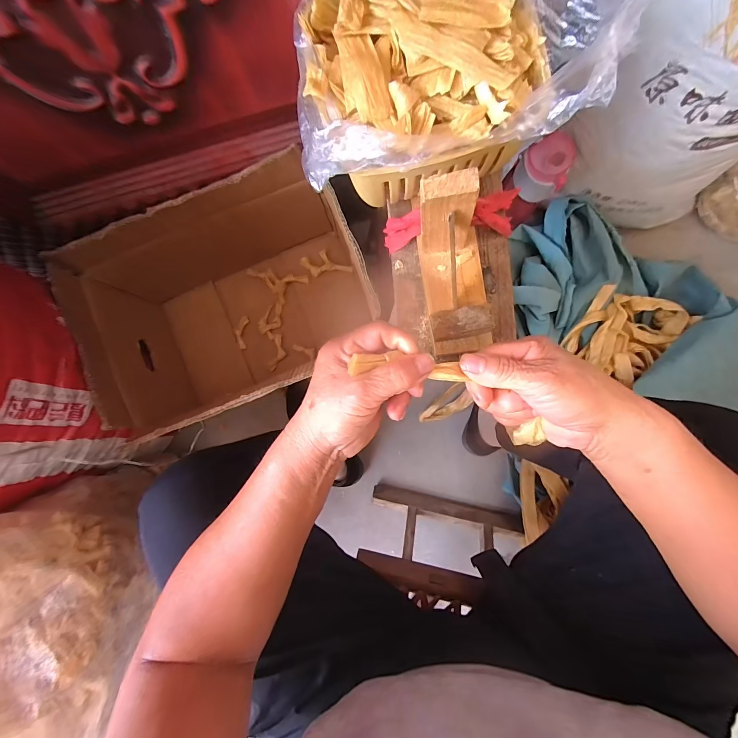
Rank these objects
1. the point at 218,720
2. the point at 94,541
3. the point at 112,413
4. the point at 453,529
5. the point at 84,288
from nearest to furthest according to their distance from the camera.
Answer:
the point at 218,720, the point at 94,541, the point at 112,413, the point at 84,288, the point at 453,529

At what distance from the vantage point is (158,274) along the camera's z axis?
669 mm

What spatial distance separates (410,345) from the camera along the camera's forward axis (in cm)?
24.9

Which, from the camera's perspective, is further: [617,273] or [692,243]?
[692,243]

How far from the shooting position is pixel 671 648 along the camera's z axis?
273mm

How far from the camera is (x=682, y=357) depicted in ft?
1.792

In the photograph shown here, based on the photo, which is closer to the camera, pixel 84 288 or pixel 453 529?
pixel 84 288

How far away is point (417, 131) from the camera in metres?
0.265

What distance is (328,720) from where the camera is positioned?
231mm

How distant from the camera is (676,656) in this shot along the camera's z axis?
27.1cm

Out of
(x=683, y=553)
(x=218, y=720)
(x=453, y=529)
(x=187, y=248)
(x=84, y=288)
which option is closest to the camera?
(x=218, y=720)

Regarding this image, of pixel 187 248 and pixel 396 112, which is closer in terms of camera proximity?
pixel 396 112

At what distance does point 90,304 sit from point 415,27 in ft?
2.022

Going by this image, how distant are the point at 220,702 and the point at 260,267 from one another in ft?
2.295

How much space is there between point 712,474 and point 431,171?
0.309m

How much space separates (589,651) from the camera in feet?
0.976

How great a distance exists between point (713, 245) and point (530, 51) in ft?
2.306

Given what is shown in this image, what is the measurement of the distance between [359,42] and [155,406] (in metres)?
0.597

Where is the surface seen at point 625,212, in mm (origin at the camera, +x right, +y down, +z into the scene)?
(465, -285, 610)

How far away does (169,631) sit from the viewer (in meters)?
0.234

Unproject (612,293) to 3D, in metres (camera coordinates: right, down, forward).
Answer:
(0.442, -0.137, 0.611)

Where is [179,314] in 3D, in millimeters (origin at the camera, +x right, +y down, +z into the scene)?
(-421, -121, 745)

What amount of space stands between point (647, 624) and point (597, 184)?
0.607m
